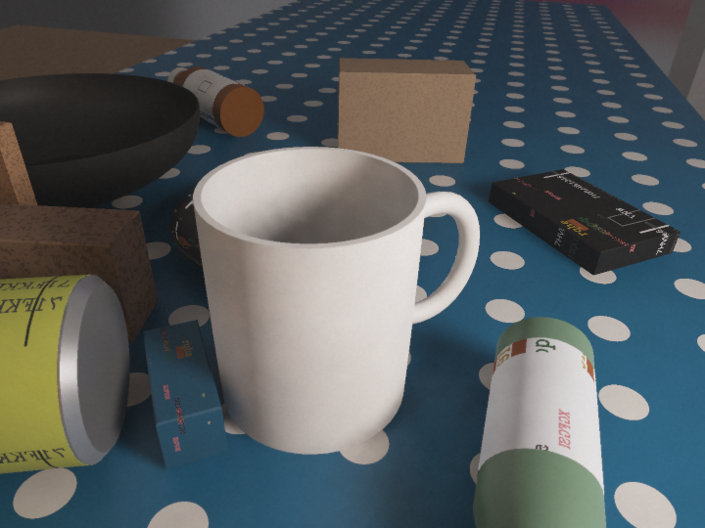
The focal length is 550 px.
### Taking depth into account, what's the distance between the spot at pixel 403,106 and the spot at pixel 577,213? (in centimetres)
17.3

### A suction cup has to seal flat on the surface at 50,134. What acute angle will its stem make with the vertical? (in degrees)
31

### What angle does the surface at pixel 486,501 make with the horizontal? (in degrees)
66

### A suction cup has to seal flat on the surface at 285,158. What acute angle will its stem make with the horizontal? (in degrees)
0

